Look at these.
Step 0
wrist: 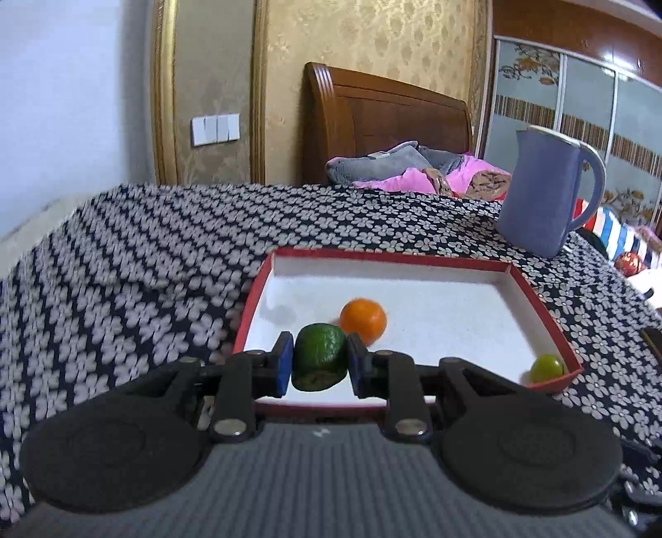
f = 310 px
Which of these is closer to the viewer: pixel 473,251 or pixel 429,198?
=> pixel 473,251
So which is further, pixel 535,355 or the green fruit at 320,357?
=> pixel 535,355
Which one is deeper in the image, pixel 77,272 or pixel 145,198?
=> pixel 145,198
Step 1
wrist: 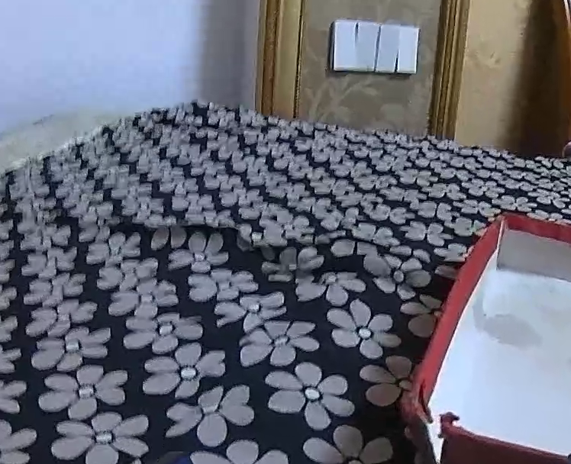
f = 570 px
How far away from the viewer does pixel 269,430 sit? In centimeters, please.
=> about 20.4 cm
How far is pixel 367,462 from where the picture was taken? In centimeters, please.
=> about 19.1 cm
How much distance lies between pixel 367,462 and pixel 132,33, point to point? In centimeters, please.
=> about 91.1 cm
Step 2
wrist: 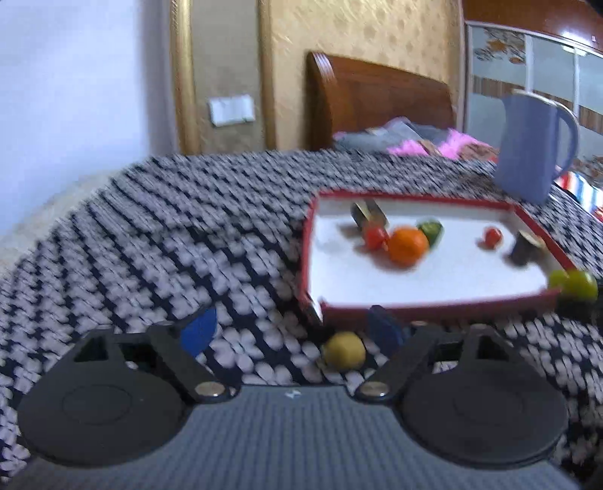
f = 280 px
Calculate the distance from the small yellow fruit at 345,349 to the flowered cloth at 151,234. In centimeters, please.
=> about 29.3 cm
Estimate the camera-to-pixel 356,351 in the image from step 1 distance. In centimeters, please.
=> about 25.4 cm
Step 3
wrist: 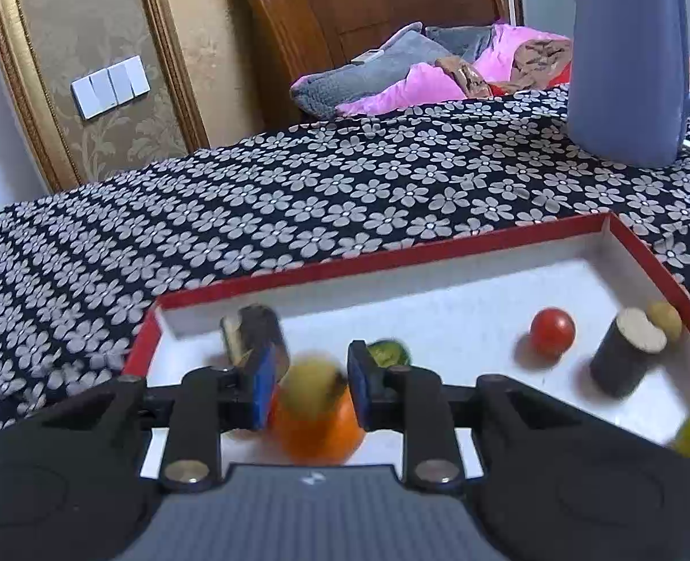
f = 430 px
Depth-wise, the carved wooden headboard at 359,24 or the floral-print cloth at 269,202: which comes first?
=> the floral-print cloth
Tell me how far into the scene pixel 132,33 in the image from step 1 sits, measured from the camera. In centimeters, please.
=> about 93.5 cm
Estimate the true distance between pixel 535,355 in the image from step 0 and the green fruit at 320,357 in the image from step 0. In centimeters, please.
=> about 28.6 cm
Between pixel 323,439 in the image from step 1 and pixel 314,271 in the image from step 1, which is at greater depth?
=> pixel 314,271 in the image from step 1
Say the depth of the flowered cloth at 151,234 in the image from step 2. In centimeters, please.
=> about 34.4 cm
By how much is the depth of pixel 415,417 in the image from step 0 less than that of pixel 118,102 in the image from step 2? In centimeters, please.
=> 66.1 cm
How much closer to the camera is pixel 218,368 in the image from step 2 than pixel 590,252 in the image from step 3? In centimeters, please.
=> 9.4 cm
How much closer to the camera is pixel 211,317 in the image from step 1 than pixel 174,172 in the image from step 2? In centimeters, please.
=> 28.3 cm
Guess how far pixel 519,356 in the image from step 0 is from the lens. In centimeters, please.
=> about 26.8 cm
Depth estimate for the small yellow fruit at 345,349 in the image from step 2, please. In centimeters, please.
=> about 17.3 cm
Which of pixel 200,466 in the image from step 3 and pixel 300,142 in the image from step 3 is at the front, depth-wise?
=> pixel 200,466 in the image from step 3
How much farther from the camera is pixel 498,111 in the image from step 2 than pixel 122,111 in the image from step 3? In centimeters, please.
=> 163.6 cm
